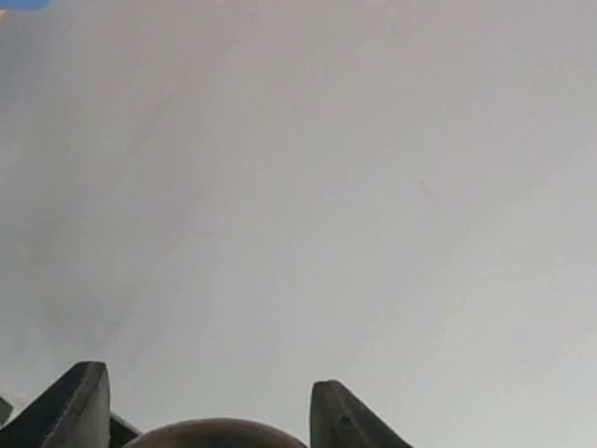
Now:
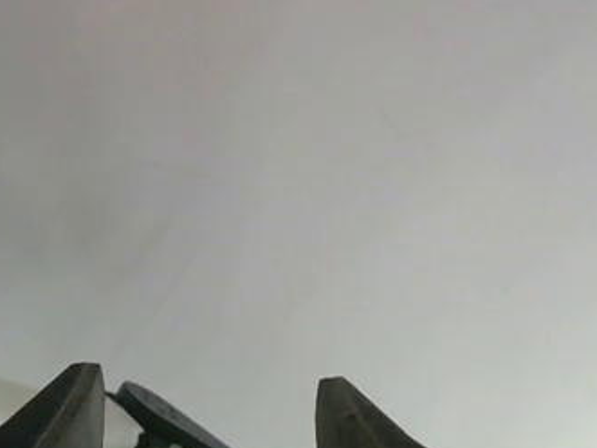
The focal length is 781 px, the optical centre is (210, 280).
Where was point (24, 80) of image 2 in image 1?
[89, 152]
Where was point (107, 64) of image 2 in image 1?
[166, 138]
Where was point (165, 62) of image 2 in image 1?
[219, 136]
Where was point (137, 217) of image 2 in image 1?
[190, 281]
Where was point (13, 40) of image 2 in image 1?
[81, 116]
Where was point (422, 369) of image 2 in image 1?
[464, 434]
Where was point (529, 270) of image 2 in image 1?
[567, 337]
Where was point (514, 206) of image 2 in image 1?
[551, 275]
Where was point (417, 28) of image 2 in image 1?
[455, 106]
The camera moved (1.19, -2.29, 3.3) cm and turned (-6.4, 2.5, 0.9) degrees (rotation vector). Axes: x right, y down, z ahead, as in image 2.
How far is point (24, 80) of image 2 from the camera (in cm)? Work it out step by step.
Same point in image 1: (89, 152)
Lens distortion: small
Corrected for the turn = (89, 152) rotated by (6.4, -2.5, -0.9) degrees = (48, 61)
Disparity in x = 48 − 24 = 24 px
Pixels from centre = 48 − 210 = -162 px
Depth = (focal length × move right − pixels from centre × move ahead) / disparity = (781 × 1.19 − (-162) × 3.3) / 24 = (929.39 − (-534.6)) / 24 = 1463.99 / 24 = 61.0 cm
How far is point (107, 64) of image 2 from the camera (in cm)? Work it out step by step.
Same point in image 1: (166, 138)
Lens distortion: small
Corrected for the turn = (166, 138) rotated by (6.4, -2.5, -0.9) degrees = (127, 46)
Disparity in x = 127 − 107 = 20 px
Pixels from centre = 127 − 210 = -83 px
Depth = (focal length × move right − pixels from centre × move ahead) / disparity = (781 × 1.19 − (-83) × 3.3) / 20 = (929.39 − (-273.9)) / 20 = 1203.29 / 20 = 60.2 cm
